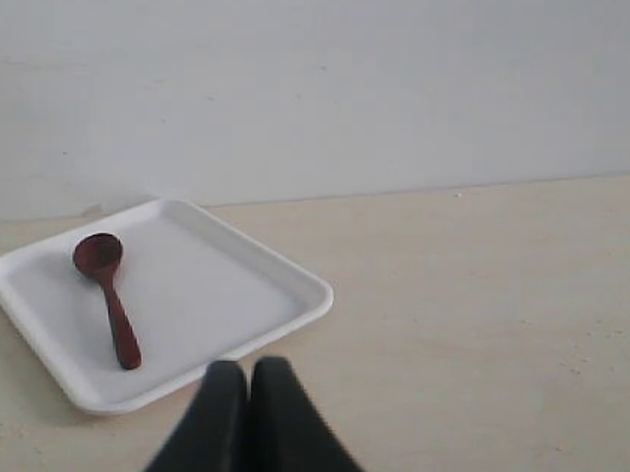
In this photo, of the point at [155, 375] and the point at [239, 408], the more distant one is the point at [155, 375].
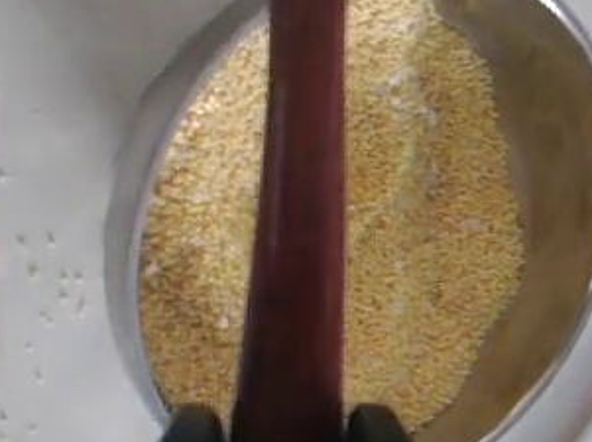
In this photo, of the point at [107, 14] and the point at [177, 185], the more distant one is the point at [107, 14].
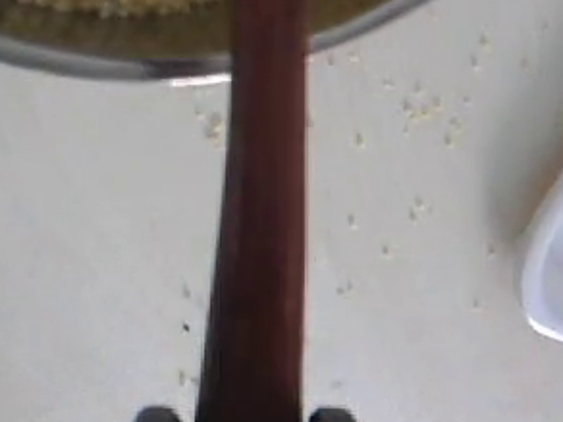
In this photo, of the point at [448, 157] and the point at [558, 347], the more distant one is the point at [558, 347].
